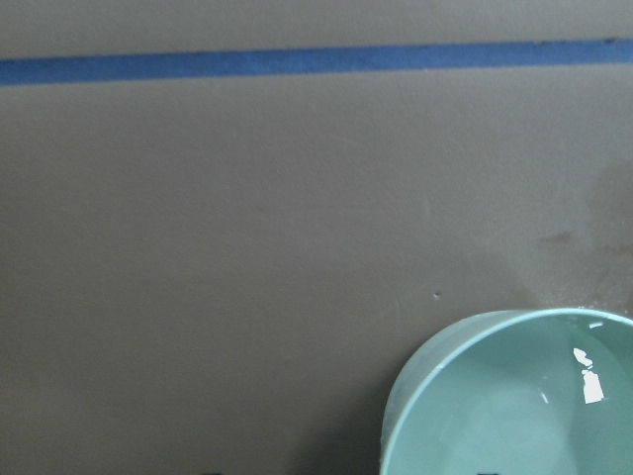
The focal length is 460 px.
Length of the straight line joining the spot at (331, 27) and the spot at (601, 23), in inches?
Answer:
4.3 inches
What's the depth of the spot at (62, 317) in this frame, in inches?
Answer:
6.9 inches
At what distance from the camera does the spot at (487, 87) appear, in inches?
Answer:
7.2 inches
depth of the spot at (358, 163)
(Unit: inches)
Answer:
7.1 inches
